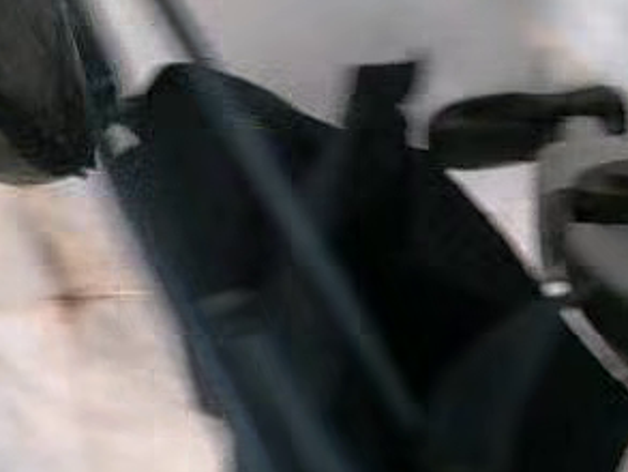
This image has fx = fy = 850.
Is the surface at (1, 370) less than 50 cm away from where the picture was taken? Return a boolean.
false
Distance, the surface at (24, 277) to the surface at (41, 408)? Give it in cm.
16.8
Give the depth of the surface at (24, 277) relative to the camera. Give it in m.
0.930
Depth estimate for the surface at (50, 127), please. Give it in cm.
8.7
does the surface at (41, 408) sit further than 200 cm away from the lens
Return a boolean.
false
